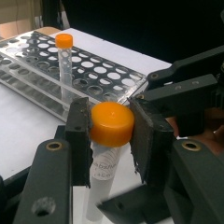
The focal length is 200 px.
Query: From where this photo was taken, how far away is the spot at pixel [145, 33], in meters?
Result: Roughly 1.148 m.
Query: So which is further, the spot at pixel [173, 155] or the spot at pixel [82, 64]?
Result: The spot at pixel [82, 64] is more distant.
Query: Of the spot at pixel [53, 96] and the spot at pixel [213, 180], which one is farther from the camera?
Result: The more distant is the spot at pixel [53, 96].
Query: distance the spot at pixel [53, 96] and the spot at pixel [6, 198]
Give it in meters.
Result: They're about 0.232 m apart.
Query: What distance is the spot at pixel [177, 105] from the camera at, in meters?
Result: Approximately 0.124 m.
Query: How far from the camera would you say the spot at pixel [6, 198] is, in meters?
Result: That's 0.059 m.
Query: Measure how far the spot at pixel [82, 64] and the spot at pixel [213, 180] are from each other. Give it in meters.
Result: Straight line: 0.268 m.
